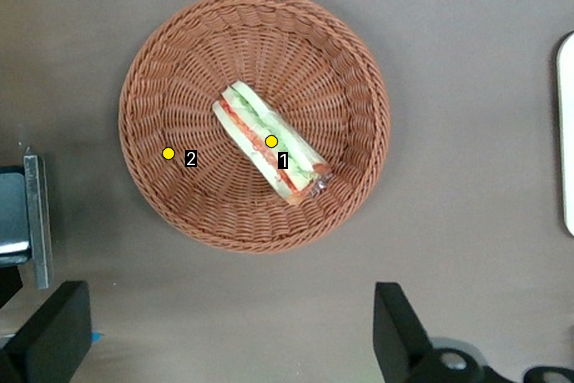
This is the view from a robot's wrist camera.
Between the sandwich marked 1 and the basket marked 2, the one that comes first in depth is the sandwich.
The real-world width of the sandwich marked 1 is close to 54 mm.
